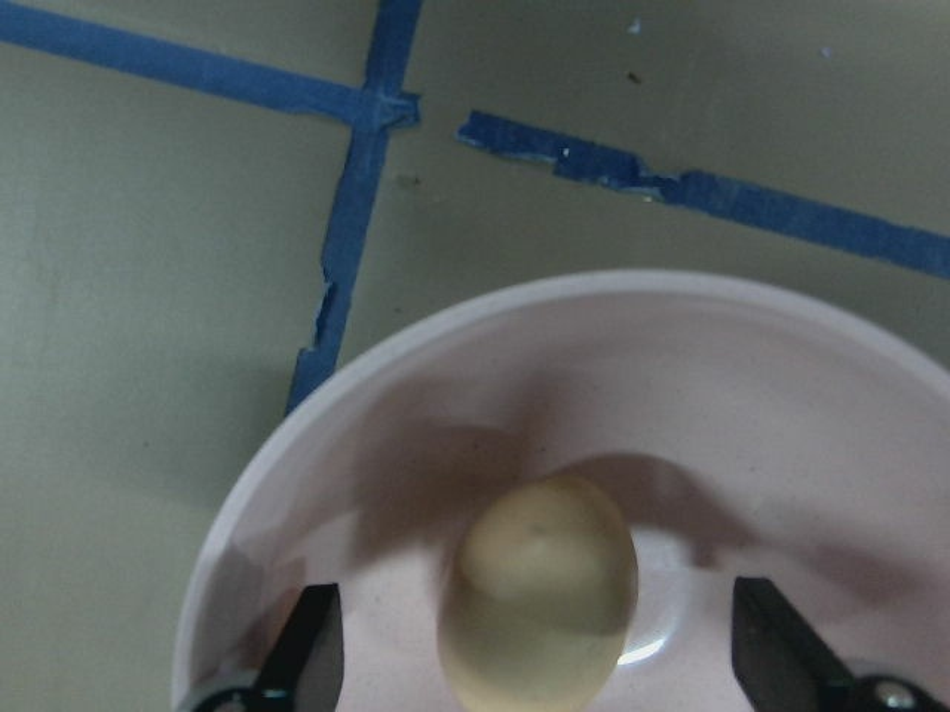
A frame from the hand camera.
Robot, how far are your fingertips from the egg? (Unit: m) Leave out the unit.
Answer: 0.023
